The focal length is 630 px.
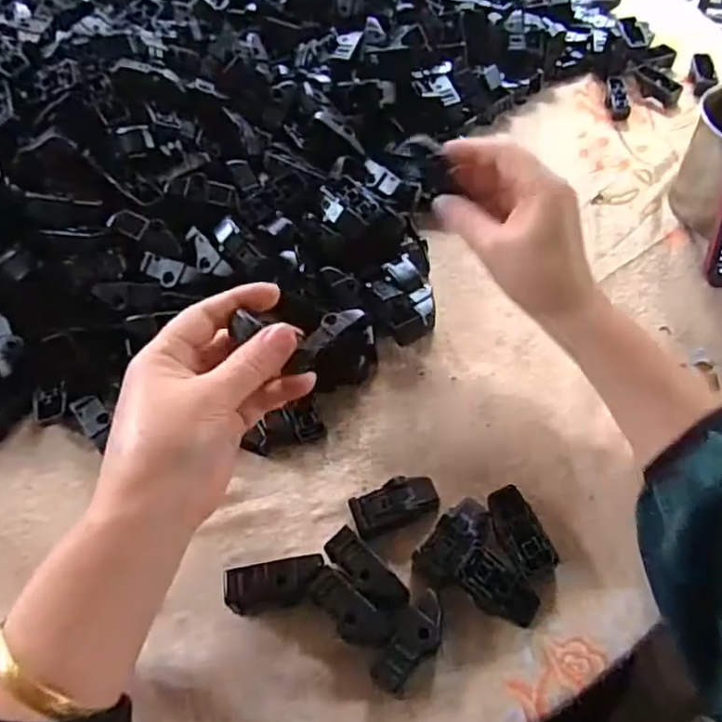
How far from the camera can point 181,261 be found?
426 mm

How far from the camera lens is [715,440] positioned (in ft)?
0.956

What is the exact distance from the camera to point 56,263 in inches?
16.90

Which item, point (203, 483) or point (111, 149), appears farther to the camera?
point (111, 149)

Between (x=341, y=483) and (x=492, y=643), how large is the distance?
123 mm

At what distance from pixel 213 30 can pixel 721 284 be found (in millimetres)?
439

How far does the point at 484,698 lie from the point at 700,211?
15.43 inches

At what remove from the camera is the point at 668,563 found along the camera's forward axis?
30.3cm

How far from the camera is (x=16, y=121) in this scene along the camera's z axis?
0.447 meters

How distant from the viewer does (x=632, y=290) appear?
17.50 inches

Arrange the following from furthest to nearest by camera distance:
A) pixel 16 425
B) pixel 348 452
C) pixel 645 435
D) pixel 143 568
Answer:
pixel 16 425
pixel 348 452
pixel 645 435
pixel 143 568

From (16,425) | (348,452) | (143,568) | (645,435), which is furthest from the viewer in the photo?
(16,425)

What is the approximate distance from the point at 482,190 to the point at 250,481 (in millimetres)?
220

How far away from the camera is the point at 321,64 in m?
0.535

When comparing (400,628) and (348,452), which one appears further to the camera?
(348,452)

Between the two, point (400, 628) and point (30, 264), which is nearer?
point (400, 628)

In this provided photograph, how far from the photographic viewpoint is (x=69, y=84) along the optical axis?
1.444 ft

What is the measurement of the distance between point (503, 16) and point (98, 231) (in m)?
0.429

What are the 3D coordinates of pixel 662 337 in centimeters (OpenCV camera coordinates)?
(21.6, -1.6, 41.5)

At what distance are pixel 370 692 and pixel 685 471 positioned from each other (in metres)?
0.192

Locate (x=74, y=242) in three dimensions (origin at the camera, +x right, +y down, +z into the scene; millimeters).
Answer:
(-173, -75, 427)

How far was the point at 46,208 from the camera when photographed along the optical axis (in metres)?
0.434

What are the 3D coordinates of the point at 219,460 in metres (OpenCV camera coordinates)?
(-0.062, 0.046, 0.308)
